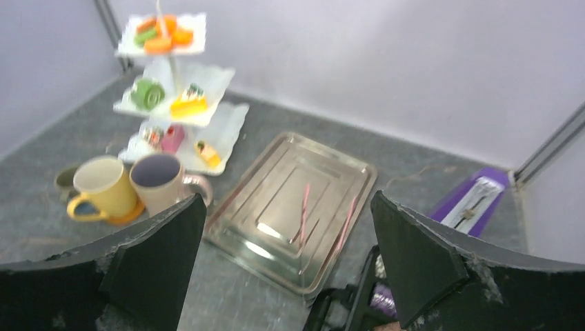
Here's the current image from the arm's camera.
Question: Please tell me the depth of the spot at [287, 81] as seen from the camera. I need it in centimetres. A rough figure will do.
Answer: 81 cm

Question: I need to know which of the spot at [239, 238] and the spot at [377, 306] is farther from the camera.
Answer: The spot at [239, 238]

Question: i need the depth for the spot at [330, 161]
I need it in centimetres. A rough figure will do.
Answer: 71 cm

Question: From the camera's viewpoint, is the spot at [326, 183] closer in than the spot at [500, 304]? Yes or no?
Answer: No

Question: Camera-to-spot at [310, 174] range? I need it in centimetres. A rough figure will do.
Answer: 68 cm

Question: Estimate, in the real 3D scene, the distance from the spot at [287, 81] to the spot at [500, 304]. I need it in centimetres. A rough figure will do.
Answer: 79 cm

Question: distance from the spot at [310, 174] to the spot at [326, 183]? I need it in centimetres. A rough figure will do.
Answer: 4 cm

